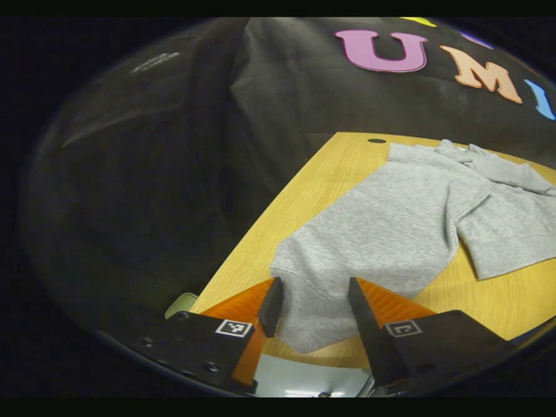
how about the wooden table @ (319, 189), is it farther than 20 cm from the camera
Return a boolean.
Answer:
True
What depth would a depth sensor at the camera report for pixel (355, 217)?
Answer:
20.2 cm.
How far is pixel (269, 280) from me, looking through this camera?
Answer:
13.6 cm.
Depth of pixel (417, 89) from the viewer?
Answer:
41.2 cm.
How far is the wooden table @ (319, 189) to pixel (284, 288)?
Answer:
17.5 cm.
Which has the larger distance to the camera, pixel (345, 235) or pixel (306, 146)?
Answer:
Pixel (306, 146).
